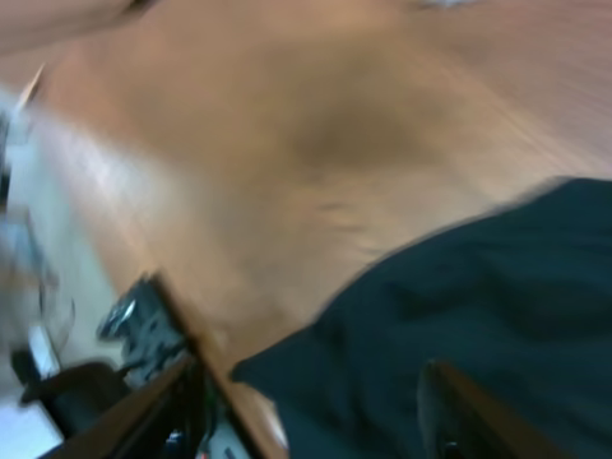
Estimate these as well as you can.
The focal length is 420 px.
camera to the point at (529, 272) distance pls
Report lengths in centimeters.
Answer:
Roughly 30.9 cm
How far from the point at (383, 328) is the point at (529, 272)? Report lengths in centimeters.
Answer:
Roughly 12.2 cm
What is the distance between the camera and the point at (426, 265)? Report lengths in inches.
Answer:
Roughly 13.5 in
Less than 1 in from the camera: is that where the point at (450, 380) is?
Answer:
Nope
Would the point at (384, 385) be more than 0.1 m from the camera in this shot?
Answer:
Yep
